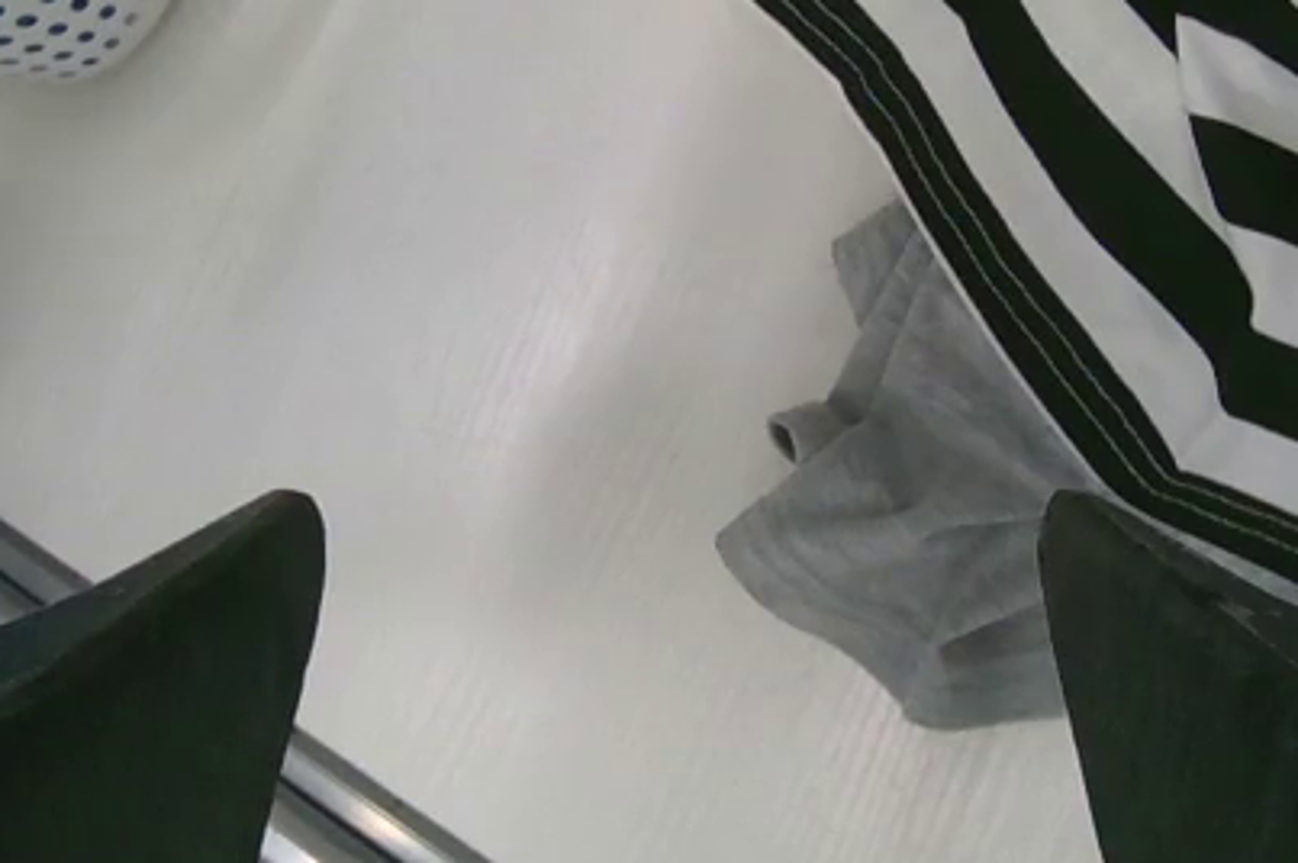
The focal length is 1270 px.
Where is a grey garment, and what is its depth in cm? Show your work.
Location: (893, 542)
Edge pixels: (761, 604), (1041, 413)
Span in the image = √((1041 − 761)² + (604 − 413)²) = 339 px
Physical span ≈ 8.2 cm
Depth = focal length × physical span / span in the image = 1270 × 8.2 / 339 = 30.7 cm
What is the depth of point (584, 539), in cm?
36.0
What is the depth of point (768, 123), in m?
0.36
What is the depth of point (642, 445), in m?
0.36
